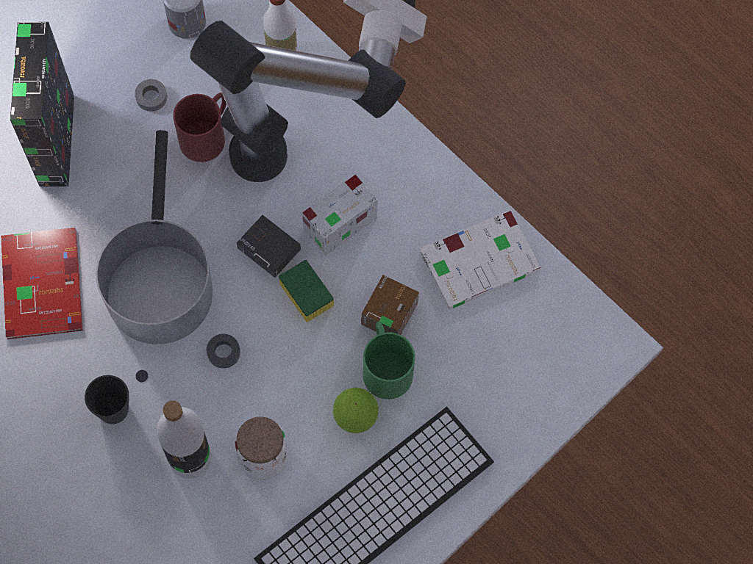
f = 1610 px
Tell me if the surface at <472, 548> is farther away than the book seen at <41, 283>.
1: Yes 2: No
1
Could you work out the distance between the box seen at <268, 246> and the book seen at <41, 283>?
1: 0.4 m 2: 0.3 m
1
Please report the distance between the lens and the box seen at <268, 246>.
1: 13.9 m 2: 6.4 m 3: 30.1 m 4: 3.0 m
4
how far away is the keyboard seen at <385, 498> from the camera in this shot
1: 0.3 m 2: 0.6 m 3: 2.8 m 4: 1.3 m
3
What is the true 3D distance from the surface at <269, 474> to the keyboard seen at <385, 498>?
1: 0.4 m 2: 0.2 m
2
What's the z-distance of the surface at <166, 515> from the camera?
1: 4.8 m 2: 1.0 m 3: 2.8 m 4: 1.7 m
3
